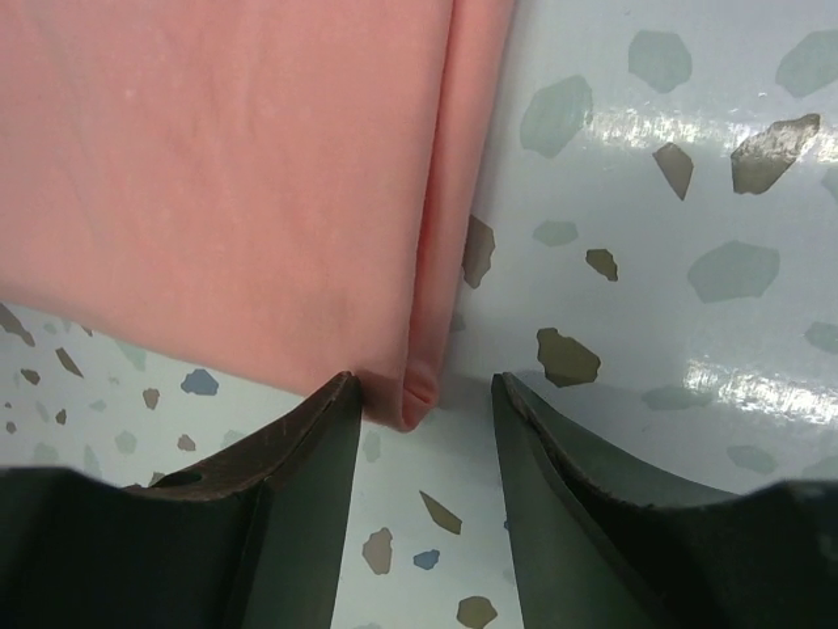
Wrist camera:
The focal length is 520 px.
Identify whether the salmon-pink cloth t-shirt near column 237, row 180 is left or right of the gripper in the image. left
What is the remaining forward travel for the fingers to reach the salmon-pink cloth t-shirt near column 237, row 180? 0.046 m
